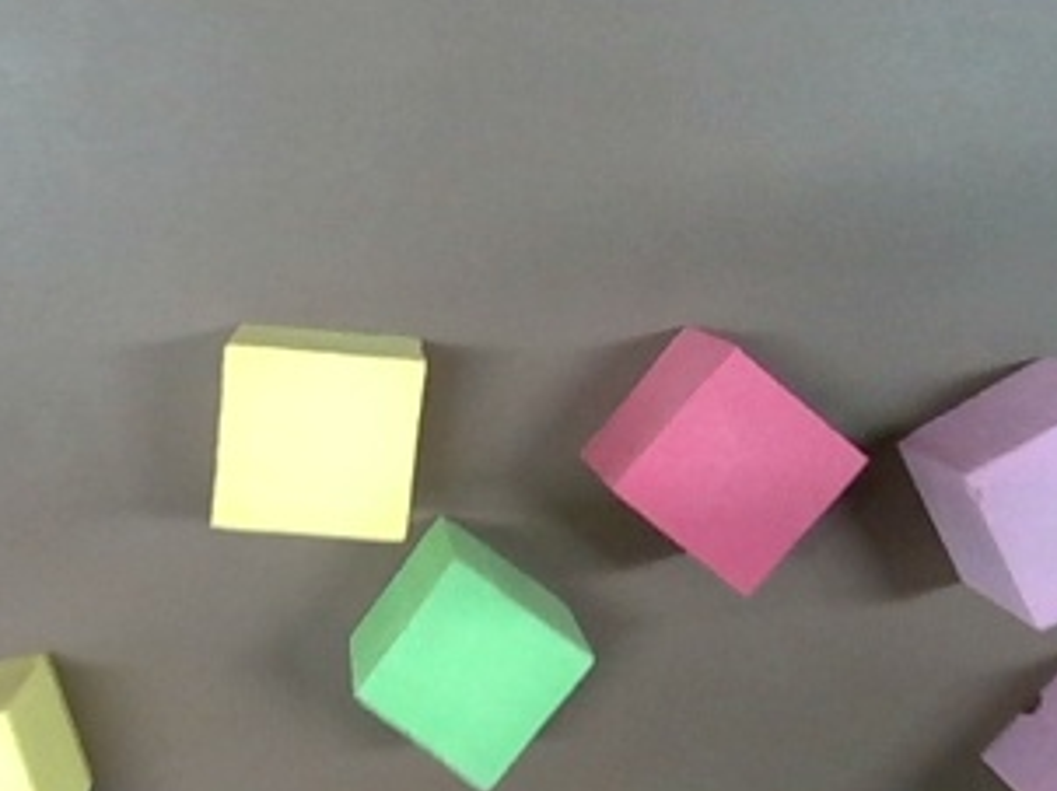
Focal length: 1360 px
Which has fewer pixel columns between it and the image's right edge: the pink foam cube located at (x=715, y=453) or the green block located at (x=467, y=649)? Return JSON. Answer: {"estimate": "the pink foam cube"}
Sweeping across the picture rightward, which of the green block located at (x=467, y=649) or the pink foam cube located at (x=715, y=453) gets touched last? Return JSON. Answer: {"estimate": "the pink foam cube"}
